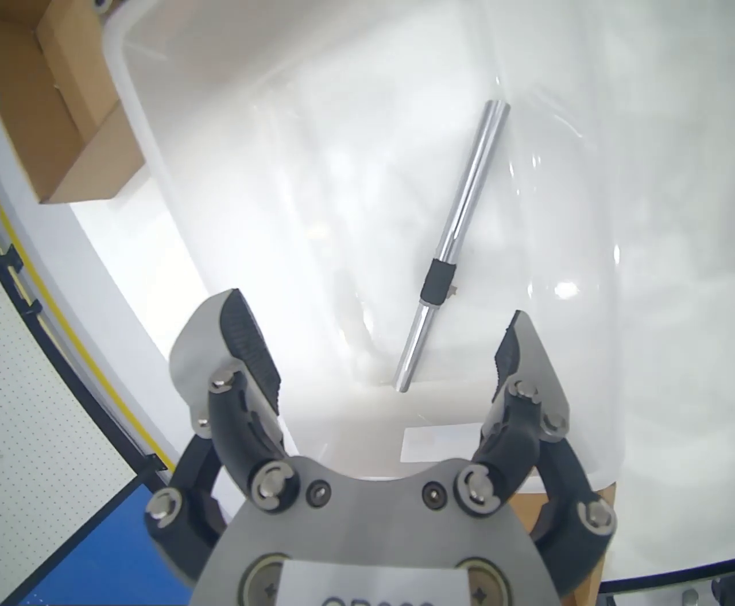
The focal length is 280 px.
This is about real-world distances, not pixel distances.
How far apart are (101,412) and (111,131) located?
79.46 inches

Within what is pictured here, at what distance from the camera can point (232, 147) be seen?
209 mm

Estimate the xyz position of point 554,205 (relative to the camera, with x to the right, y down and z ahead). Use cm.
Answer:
(12.9, -6.6, 17.7)

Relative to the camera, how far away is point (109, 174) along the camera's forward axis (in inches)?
9.63

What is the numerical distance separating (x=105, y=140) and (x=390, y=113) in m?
0.244

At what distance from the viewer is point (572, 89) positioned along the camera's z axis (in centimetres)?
15.2

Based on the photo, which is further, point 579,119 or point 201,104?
point 201,104

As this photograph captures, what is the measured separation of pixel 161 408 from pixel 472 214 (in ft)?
5.899

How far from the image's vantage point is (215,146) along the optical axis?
7.52 inches

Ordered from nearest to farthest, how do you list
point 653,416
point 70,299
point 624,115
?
1. point 624,115
2. point 653,416
3. point 70,299

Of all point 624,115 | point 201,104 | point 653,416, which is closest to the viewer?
point 624,115

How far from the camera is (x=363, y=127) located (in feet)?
0.619

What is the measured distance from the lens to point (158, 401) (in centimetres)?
140.9

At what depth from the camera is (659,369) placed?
0.648 ft

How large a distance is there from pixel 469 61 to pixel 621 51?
0.287 ft

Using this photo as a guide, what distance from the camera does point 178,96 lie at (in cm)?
16.7

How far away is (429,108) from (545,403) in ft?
0.604

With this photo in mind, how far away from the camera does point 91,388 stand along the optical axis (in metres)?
1.514

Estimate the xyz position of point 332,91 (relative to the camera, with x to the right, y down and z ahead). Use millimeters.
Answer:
(-19, -148, 184)

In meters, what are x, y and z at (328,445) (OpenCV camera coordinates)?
(-0.025, 0.107, 0.209)

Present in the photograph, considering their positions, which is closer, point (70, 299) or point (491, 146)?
point (491, 146)
